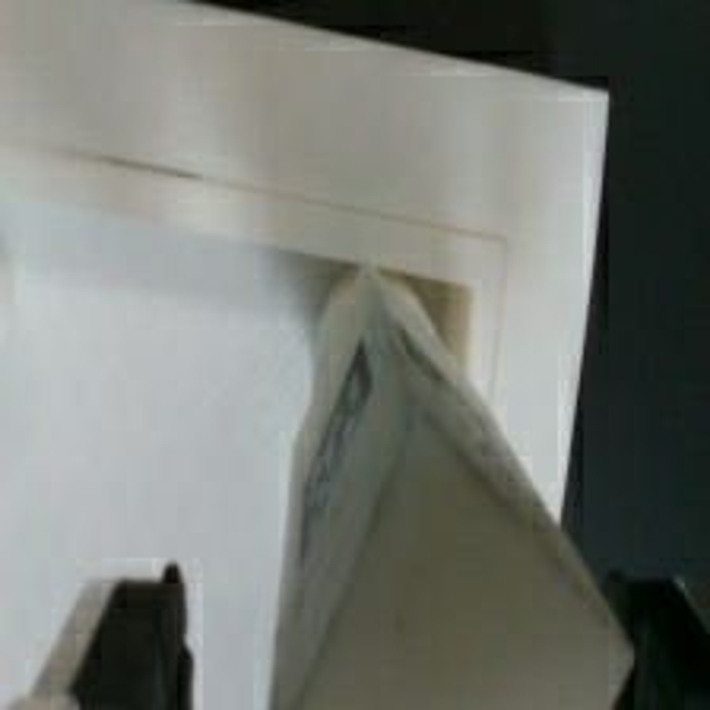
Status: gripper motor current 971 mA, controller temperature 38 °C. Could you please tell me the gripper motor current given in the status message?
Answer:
971 mA
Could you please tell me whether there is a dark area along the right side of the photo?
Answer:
Yes, the right side of the photo has a dark area.
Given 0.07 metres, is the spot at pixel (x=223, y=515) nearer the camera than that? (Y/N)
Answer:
N
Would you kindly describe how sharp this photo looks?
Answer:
The photo looks soft and rather blurry, with little fine detail.
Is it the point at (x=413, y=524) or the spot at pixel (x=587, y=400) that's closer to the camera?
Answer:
point at (x=413, y=524)
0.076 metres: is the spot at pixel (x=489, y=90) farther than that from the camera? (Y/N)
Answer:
Y
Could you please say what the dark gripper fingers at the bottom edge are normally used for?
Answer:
Grasping and holding objects
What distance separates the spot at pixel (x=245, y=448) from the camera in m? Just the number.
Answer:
0.142
